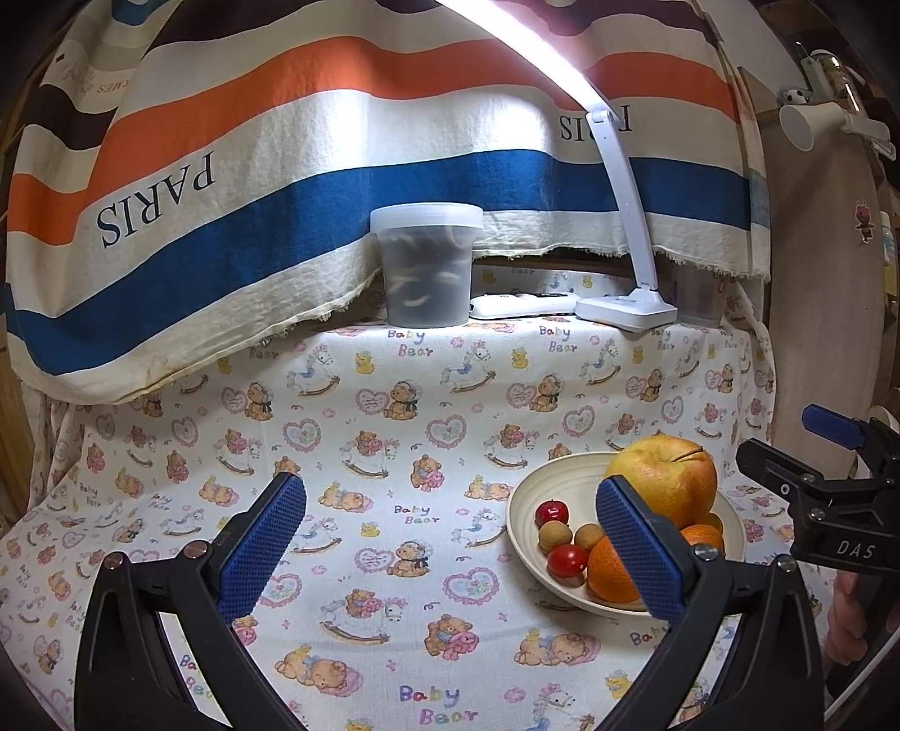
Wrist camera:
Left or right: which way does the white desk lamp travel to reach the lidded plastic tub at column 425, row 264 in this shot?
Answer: Left.
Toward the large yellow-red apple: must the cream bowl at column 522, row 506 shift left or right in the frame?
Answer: Right.
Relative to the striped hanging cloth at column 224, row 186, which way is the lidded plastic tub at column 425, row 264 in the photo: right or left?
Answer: Right.
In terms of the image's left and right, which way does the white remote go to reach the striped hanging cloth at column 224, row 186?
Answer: Left.
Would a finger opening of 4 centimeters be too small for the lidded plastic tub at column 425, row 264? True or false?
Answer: True.
